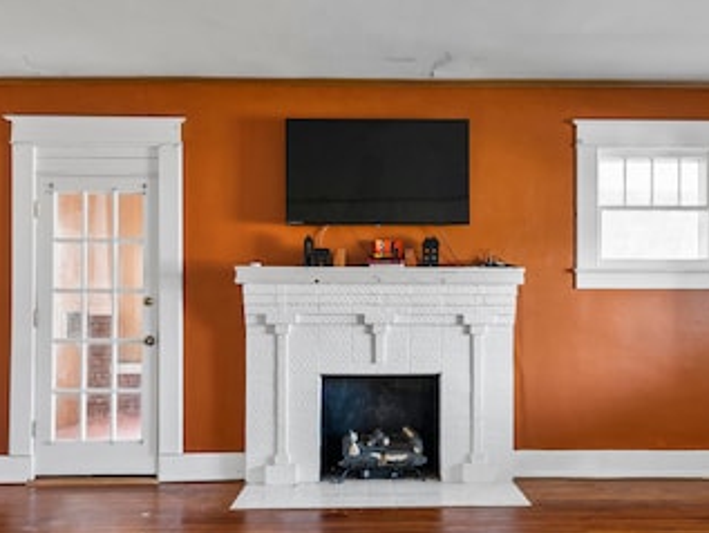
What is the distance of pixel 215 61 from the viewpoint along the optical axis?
15.4 ft

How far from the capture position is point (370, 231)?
198 inches

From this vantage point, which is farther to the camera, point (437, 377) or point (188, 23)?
point (437, 377)

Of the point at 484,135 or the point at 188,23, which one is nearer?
the point at 188,23

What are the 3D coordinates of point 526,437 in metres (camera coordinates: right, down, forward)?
(1.21, 1.20, 4.95)

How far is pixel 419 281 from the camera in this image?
4780 mm

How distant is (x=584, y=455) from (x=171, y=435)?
2.86 metres

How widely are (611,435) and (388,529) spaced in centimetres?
198

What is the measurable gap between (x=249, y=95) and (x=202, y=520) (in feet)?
9.20

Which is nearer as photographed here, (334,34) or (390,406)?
(334,34)

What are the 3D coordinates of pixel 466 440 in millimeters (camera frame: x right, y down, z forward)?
(749, 1157, 4727)

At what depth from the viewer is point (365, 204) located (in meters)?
4.95

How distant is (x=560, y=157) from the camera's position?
16.5 feet

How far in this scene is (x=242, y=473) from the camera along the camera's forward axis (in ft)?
16.1

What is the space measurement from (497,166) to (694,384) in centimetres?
206

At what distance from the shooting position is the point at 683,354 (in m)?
4.95

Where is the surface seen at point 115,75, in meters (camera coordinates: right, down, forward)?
(-1.61, -1.28, 4.99)

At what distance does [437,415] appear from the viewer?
489 centimetres

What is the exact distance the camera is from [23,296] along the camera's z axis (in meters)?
5.00

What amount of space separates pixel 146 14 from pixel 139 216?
5.14ft

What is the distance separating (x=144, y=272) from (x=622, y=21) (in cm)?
341
